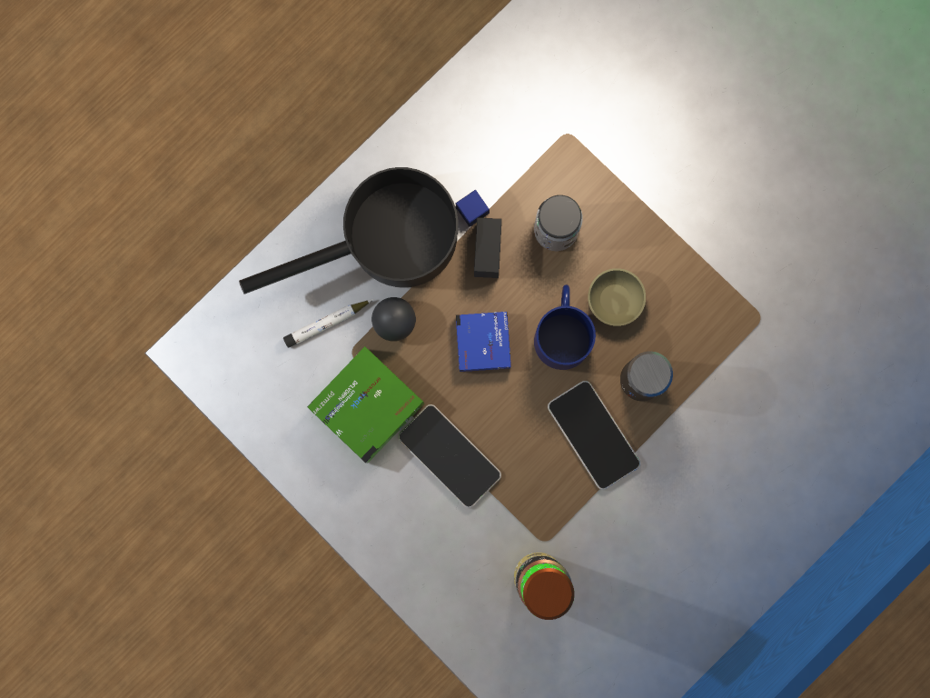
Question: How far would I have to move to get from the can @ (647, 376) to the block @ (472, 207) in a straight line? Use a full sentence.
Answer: The actual distance between the can @ (647, 376) and the block @ (472, 207) is close to 37 cm.

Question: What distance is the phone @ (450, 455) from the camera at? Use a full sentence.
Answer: The distance between the camera and the phone @ (450, 455) comes out to 228 cm.

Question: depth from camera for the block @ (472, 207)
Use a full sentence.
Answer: From where the picture was taken, the block @ (472, 207) is about 228 cm away.

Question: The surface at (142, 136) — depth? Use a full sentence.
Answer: The surface at (142, 136) appears at a camera distance of 316 cm.

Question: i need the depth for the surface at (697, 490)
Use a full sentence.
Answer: Relative to the camera, the surface at (697, 490) sits at a depth of 228 cm.

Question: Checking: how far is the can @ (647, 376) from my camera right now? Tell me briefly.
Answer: The can @ (647, 376) lies at roughly 217 cm from the camera.

